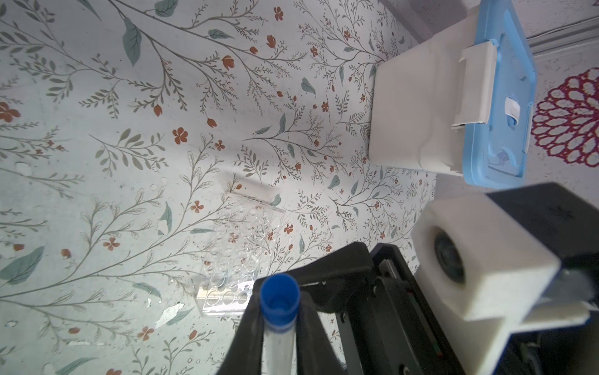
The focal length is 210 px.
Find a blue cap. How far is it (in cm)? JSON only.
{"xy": [279, 291], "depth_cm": 8.5}
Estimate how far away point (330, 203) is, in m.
0.384
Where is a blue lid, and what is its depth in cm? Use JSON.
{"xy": [494, 163], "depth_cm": 32.0}
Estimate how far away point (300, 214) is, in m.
0.346
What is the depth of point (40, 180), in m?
0.180
